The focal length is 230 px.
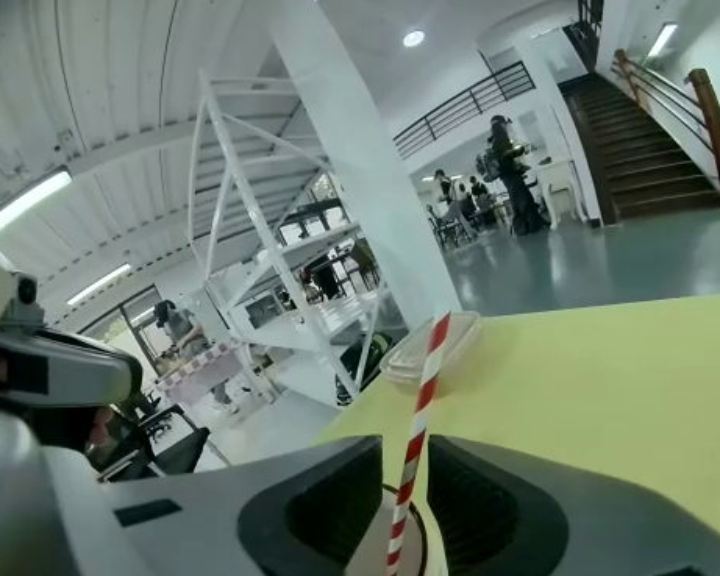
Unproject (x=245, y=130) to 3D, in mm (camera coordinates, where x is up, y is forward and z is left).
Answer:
(960, 1301, 714)

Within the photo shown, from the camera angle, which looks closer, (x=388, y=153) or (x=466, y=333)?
(x=466, y=333)

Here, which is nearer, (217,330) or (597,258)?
(597,258)

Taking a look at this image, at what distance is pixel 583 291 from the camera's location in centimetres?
97.4

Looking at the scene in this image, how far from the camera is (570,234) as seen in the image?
1859mm

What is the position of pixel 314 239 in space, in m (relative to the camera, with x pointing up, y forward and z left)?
(0.223, 1.104, 0.209)

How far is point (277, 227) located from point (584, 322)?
2.251 m

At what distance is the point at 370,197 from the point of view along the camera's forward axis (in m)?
1.077

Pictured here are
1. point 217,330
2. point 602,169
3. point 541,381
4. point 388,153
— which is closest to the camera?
point 541,381

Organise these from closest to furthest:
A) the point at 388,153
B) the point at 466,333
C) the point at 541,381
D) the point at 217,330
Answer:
the point at 541,381 < the point at 466,333 < the point at 388,153 < the point at 217,330

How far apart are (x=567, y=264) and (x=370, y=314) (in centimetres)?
149.6

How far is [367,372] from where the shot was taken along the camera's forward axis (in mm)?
1183

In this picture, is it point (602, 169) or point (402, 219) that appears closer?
point (402, 219)

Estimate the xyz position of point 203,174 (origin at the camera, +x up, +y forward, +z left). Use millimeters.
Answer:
(790, 1475, 1083)

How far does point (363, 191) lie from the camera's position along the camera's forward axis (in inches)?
42.78

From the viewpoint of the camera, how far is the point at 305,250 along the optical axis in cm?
121.4

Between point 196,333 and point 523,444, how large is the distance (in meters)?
3.020

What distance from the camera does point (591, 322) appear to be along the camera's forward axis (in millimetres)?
236

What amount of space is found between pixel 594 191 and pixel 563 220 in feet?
3.202

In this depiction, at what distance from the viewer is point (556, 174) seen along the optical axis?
216.1cm

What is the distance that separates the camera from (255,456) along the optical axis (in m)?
1.553

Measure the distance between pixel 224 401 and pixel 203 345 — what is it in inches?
26.91

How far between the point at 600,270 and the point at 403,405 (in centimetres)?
164.1
